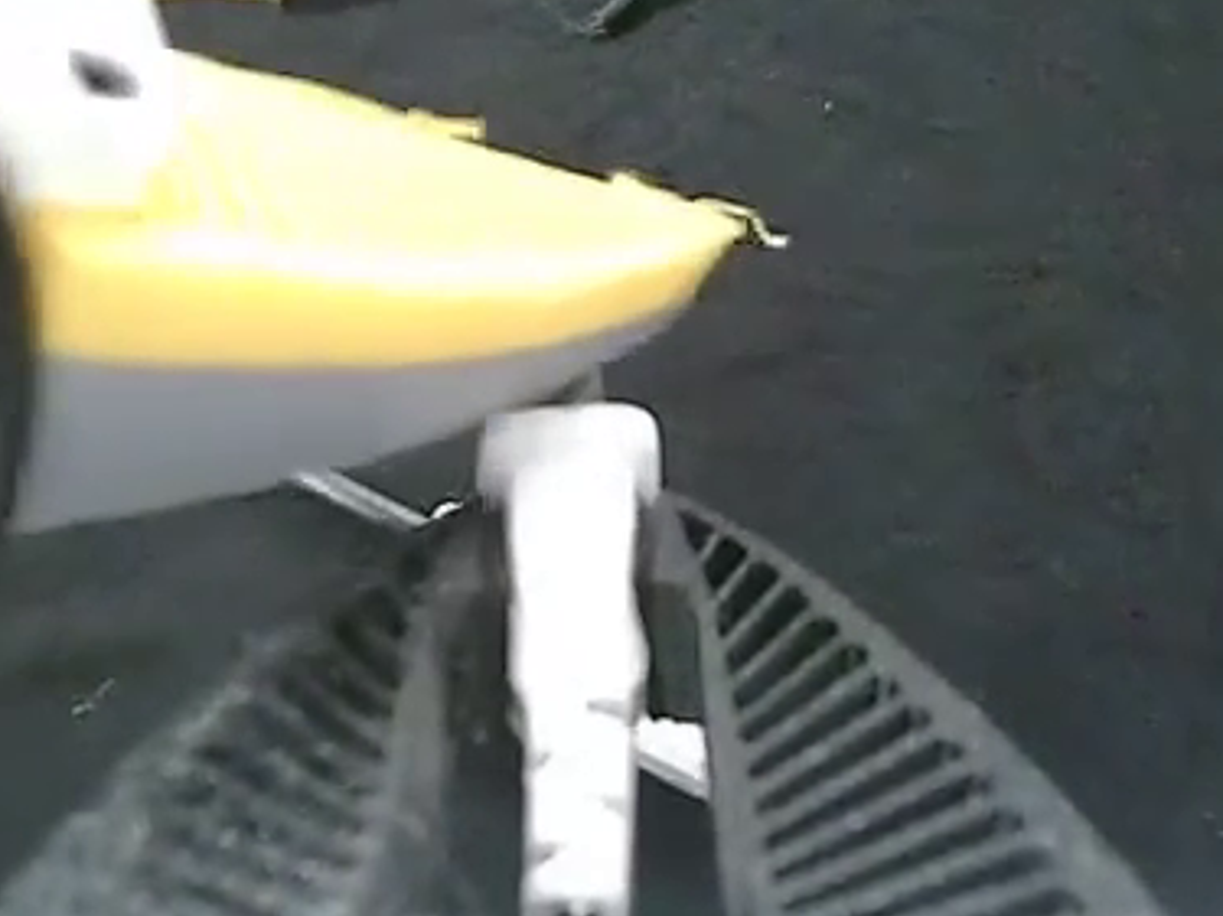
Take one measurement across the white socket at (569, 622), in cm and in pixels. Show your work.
Actual span ≈ 4.0 cm
Endpoints: (569, 409), (569, 914)
Apparent span = 914 - 409 = 505 px
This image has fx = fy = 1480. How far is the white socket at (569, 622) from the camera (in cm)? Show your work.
Distance from the camera = focal length × actual span / apparent span = 1480 × 4.0 / 505 = 11.7 cm
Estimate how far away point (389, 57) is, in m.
0.25
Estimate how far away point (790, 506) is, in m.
0.22
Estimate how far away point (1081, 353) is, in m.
0.23
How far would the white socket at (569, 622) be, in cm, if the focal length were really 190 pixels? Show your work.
Distance from the camera = focal length × actual span / apparent span = 190 × 4.0 / 505 = 1.5 cm
